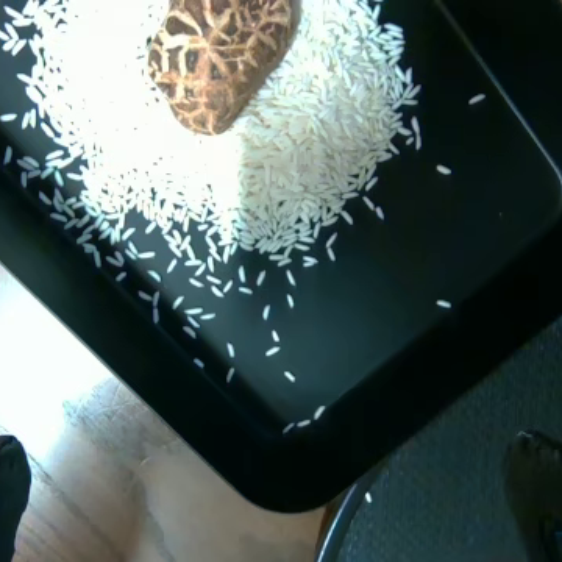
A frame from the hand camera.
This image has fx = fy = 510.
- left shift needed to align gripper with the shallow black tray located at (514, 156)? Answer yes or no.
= no
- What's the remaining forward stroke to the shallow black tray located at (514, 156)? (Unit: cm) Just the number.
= 13.5
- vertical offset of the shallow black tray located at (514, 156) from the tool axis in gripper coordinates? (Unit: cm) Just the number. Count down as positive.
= -2.8
